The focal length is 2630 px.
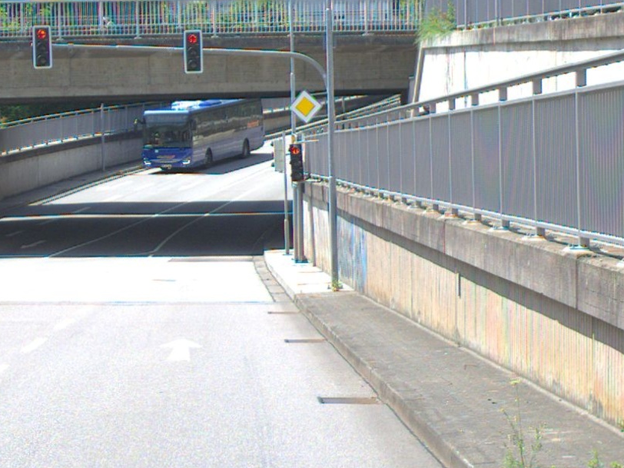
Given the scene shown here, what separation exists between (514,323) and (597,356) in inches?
201

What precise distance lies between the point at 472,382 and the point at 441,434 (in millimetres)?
3109

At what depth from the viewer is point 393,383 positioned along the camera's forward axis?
75.1 feet

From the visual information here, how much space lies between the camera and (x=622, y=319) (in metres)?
16.5

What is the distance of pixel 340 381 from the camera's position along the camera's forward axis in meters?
23.4

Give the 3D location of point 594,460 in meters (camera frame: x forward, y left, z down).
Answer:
(14.56, -1.56, 1.24)

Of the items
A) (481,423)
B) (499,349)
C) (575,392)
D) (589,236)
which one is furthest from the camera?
(499,349)

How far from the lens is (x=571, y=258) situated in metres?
18.6

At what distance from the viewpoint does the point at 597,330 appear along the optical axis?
18207 millimetres

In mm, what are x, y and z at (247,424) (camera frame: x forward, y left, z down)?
(18675, 462, 1345)

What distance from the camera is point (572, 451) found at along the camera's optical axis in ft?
49.3

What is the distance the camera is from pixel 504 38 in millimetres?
58000

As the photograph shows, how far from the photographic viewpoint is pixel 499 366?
2259 cm

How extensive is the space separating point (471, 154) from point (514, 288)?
16.9 feet

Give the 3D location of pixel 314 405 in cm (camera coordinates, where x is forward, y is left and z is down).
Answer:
(2062, -2, 134)

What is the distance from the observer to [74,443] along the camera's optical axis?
17193 mm

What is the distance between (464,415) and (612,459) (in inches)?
142

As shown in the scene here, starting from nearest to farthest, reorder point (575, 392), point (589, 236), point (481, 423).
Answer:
point (481, 423) → point (575, 392) → point (589, 236)

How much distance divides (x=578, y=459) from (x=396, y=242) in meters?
26.3

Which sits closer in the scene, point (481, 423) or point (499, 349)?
point (481, 423)

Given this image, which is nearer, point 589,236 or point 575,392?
point 575,392

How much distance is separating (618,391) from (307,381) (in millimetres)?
6815
